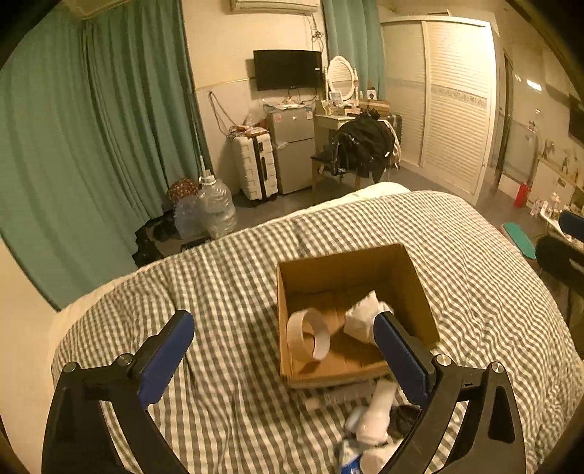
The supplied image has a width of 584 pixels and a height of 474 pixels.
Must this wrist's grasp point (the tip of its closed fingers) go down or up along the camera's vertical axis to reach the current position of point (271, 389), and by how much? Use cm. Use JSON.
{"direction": "down", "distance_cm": 19.3}

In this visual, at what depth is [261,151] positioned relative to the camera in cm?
164.2

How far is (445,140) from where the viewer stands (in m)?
1.755

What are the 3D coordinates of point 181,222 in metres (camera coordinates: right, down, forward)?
(-0.826, -0.185, 1.584)

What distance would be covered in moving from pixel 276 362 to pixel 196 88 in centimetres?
198.6

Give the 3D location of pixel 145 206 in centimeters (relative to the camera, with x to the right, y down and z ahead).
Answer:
(-132.8, -36.6, 175.7)

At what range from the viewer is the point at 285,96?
173.2cm

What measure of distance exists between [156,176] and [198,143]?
47.5cm

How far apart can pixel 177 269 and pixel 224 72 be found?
72.12 inches

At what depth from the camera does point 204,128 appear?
5.406 feet

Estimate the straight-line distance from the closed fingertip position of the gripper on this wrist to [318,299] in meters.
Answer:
0.300

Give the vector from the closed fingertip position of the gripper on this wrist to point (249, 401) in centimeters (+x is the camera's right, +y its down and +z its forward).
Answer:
(-6.1, 20.8, 15.4)

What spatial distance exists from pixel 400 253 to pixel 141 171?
2.017 m

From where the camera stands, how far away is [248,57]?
1407mm

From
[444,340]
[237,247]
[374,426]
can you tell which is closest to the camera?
[374,426]

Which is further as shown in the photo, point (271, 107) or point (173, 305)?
point (271, 107)

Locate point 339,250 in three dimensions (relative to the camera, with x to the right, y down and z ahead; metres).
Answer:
(0.114, 0.009, 0.499)

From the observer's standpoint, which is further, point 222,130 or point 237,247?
point 222,130

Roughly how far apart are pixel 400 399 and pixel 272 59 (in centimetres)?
225.2

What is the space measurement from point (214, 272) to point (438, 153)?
8.380 feet

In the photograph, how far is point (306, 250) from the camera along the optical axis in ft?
1.659

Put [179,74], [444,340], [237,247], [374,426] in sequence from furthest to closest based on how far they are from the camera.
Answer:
[179,74] > [237,247] > [444,340] > [374,426]

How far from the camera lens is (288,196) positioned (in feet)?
6.595

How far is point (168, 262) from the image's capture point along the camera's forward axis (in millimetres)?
485

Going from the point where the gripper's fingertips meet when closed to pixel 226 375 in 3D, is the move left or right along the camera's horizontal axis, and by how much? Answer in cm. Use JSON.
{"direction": "left", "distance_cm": 10.2}

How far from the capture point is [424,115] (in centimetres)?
182.2

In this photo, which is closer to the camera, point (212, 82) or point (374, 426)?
point (374, 426)
